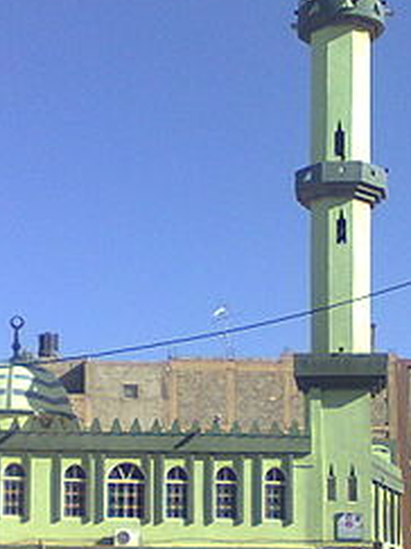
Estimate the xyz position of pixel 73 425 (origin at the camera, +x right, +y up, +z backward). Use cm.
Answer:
(-618, -706, -6101)

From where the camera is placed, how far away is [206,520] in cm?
5435

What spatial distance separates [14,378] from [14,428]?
6.01m

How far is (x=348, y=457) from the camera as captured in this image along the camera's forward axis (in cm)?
5655

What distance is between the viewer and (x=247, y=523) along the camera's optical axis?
5451 cm

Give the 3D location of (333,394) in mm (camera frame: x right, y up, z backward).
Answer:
(5584, -5246, -57643)

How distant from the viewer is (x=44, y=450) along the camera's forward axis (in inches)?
2170

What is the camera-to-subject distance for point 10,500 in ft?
179

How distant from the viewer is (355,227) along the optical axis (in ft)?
197

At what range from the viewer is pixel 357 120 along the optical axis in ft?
201

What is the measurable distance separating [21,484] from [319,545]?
12828mm

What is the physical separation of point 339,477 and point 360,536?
9.04ft

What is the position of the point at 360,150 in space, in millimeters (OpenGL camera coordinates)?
(6982, 5547, -61083)

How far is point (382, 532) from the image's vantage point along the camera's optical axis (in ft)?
198

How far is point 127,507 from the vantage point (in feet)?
180

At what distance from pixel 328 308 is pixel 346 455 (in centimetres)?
664
